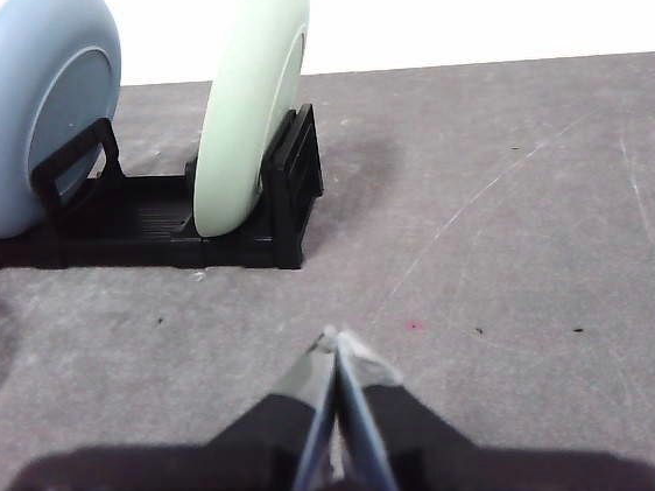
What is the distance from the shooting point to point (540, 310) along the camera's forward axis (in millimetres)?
303

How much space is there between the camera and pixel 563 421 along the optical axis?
0.795 feet

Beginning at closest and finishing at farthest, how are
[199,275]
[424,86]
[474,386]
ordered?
[474,386]
[199,275]
[424,86]

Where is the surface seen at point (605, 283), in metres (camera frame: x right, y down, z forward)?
(0.168, 0.023, 0.316)

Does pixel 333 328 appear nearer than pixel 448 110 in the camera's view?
Yes

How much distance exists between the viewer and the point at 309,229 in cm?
40.7

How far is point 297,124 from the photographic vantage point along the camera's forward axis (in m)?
0.378

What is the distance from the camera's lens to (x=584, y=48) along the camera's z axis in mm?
682

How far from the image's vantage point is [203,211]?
0.316 meters

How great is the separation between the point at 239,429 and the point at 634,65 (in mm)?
713

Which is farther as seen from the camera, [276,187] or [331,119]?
[331,119]

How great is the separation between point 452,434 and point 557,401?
0.642ft

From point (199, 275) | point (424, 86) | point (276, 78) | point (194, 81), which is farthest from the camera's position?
point (194, 81)

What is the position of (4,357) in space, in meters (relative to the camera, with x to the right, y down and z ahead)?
(-0.195, 0.067, 0.322)

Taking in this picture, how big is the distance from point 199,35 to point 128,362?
22.51 inches

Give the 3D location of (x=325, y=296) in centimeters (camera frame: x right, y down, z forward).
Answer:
(-0.1, 3.3, 33.7)

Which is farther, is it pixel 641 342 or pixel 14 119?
pixel 14 119

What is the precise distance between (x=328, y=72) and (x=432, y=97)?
19.3cm

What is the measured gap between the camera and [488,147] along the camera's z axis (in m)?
0.490

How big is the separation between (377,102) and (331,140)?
0.117m

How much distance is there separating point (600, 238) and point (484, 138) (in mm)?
187

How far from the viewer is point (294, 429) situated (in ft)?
0.274

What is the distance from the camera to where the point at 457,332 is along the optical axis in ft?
0.974
